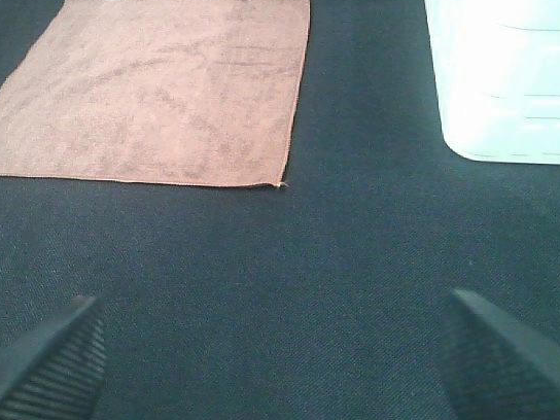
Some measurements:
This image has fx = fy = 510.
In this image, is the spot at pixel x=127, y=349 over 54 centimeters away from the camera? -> No.
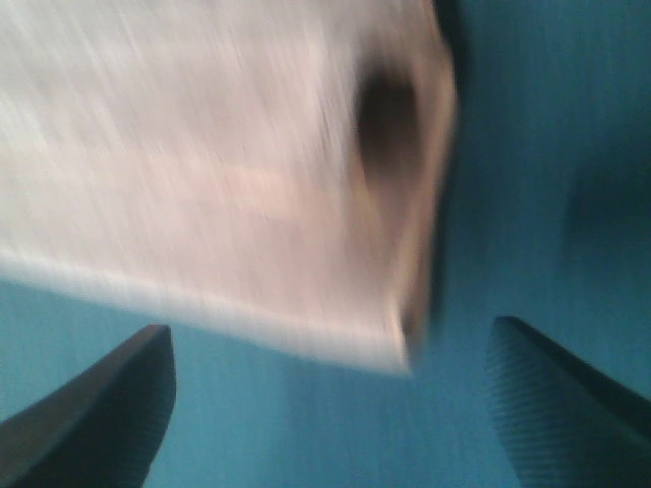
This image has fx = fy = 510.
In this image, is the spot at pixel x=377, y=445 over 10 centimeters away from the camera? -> Yes.
